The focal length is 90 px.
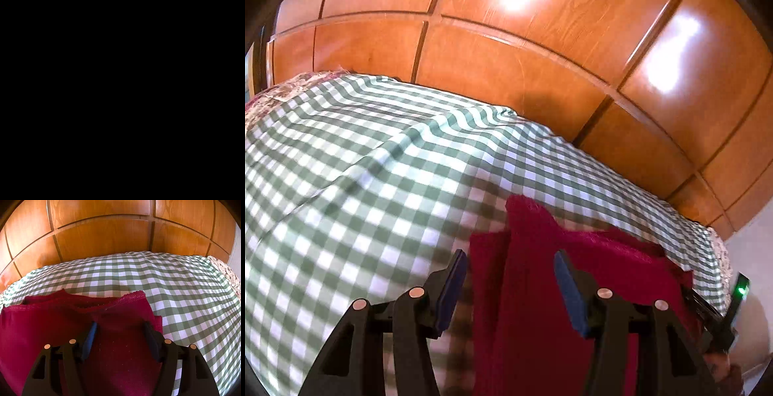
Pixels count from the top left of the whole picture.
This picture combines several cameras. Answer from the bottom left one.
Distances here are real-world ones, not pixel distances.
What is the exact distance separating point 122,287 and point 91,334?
4.09 inches

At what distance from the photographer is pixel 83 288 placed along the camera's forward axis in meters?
0.17

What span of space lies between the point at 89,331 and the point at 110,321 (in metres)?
0.03

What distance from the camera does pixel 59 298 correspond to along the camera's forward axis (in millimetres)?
142

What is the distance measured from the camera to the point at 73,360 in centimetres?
5.2

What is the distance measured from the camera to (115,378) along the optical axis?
0.08m

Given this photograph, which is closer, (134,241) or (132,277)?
(132,277)

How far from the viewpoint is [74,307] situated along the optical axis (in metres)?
0.13

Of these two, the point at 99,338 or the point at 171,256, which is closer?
the point at 99,338

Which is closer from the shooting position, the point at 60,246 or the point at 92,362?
the point at 92,362

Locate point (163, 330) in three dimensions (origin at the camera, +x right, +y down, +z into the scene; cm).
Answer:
(6.0, 4.1, 11.7)

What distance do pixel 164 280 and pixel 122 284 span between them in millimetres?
92

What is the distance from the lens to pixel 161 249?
329mm

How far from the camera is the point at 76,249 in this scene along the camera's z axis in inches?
11.96

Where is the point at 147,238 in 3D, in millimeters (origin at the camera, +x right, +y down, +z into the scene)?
(104, -247, 293)

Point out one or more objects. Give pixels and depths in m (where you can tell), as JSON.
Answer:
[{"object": "wooden panelled wall", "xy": [102, 237], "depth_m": 0.283}, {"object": "floral-patterned fabric", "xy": [227, 273]}, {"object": "green-and-white checked cloth", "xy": [173, 284], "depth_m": 0.178}]

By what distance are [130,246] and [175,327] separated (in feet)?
1.08

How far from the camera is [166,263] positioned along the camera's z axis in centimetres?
23.1
